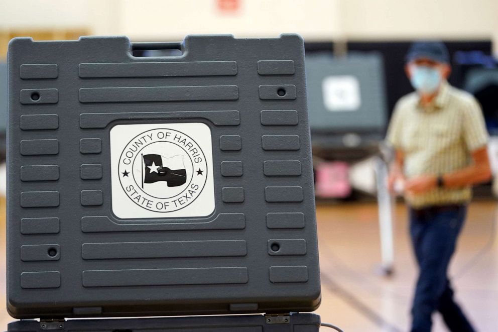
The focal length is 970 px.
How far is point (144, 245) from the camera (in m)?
2.180
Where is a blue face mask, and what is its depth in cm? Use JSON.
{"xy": [425, 79], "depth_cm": 388.2}
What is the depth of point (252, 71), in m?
2.221
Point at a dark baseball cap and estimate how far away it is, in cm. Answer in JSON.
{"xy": [428, 51], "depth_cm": 387.2}
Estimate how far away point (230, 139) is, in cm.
220.7
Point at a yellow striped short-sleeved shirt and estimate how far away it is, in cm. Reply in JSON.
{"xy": [438, 139], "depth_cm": 374.7}
